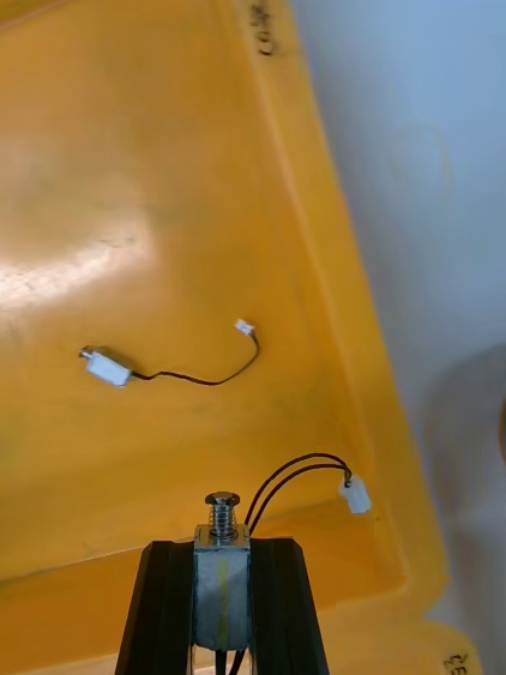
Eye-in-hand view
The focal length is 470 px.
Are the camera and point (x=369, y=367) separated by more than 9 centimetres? Yes.
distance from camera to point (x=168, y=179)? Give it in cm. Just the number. 21.7
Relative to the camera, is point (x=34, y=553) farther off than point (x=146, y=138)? Yes.
